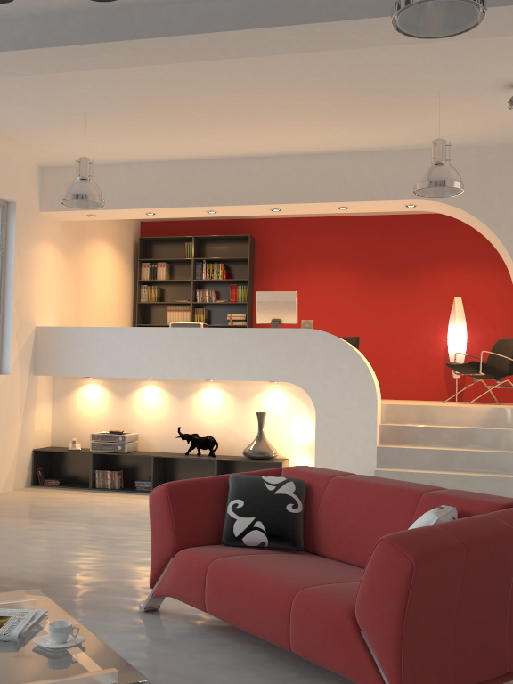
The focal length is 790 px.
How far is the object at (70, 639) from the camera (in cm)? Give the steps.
Edge pixels: (36, 635), (80, 643)
Physical span ≈ 15.4 cm
Span in pixels = √((80 − 36)² + (643 − 635)²) = 45 px
Depth = focal length × physical span ÷ span in pixels = 790 × 15.4 ÷ 45 = 270.4 cm
